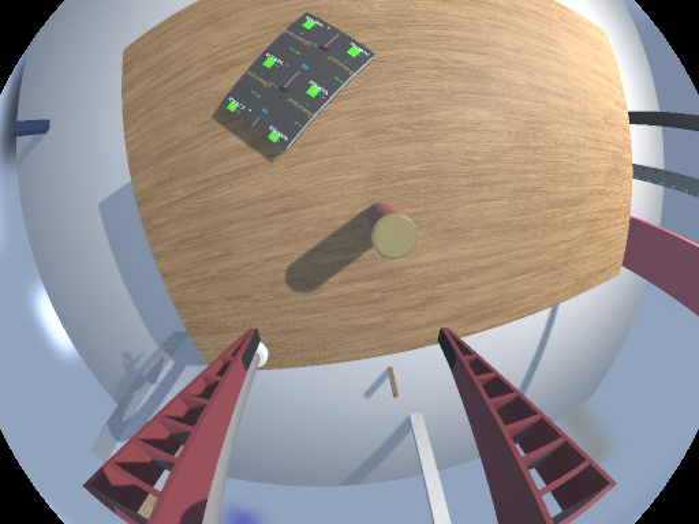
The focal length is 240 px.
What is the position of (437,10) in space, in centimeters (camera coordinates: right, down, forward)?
(17.8, -50.8, 26.9)

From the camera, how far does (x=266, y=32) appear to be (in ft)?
0.944

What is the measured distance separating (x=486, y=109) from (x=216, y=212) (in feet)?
1.880

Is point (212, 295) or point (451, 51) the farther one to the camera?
point (212, 295)

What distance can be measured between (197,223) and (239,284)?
0.159m

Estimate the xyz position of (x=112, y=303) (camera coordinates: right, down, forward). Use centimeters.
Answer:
(-221.0, 38.8, 144.8)

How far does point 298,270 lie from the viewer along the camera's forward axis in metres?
0.469

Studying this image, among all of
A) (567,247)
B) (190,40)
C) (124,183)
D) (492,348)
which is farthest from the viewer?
(492,348)

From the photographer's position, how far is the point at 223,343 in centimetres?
53.8

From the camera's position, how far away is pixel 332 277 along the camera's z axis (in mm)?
477

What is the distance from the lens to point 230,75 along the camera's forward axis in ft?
1.046

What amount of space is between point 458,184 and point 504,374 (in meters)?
2.327

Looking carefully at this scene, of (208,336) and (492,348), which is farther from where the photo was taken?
(492,348)

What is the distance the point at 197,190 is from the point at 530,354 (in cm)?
271.2

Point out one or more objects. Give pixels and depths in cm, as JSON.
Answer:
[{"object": "book", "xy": [296, 78], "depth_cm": 31.5}, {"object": "can", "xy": [391, 231], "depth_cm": 31.9}]

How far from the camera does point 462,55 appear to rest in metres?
0.312

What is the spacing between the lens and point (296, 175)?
15.81 inches

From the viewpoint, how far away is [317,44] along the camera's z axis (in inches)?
11.44
